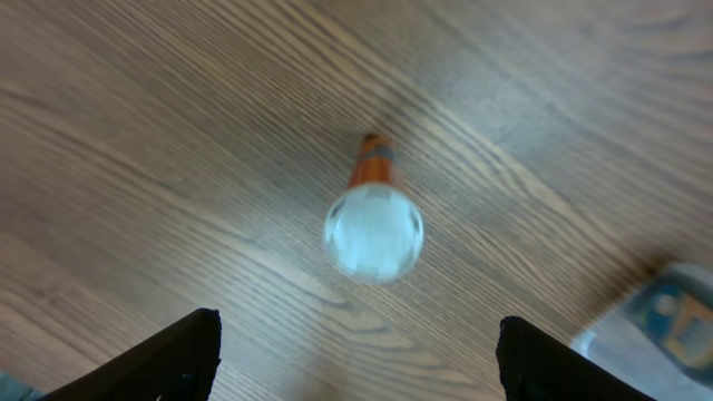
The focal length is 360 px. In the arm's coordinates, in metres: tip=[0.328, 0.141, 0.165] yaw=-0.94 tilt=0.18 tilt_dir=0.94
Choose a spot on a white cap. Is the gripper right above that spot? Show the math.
White cap: pixel (374, 223)
Going straight down, the gripper lands at: (361, 273)
Offset right in the image: about 0.004 m
Offset up in the image: about 0.018 m
Image right, in the arm's axes = (cos(yaw), sin(yaw)) = (cos(-0.94), sin(-0.94)) = (0.590, -0.808)
Image up, in the arm's axes = (-sin(yaw), cos(yaw)) = (0.808, 0.590)
Move = offset right * image right + offset up * image up = 0.004 * (0.590, -0.808) + 0.018 * (0.808, 0.590) = (0.017, 0.007) m
New position = tip + move = (0.328, 0.141) + (0.017, 0.007) = (0.345, 0.148) m
Length of the move = sqrt(0.017^2 + 0.007^2) = 0.018 m
Lined up (within 0.02 m)? 0.018 < 0.02, so yes
